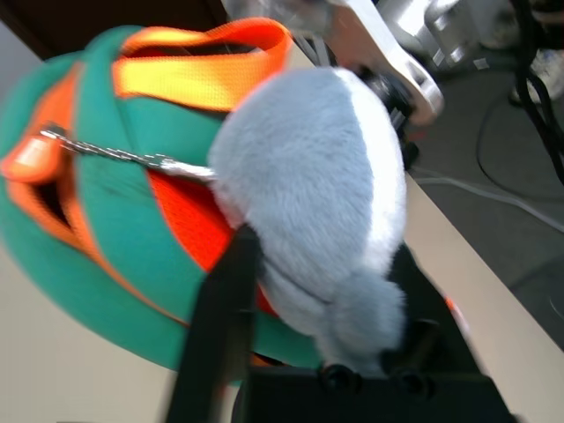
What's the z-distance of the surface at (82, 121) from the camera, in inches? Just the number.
4.8

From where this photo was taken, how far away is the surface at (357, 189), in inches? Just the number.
3.7

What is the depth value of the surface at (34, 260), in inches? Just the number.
5.1

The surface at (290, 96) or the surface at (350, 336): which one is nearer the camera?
surface at (350, 336)

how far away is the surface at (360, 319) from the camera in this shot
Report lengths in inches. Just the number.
3.5

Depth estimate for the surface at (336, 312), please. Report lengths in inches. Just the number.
3.7

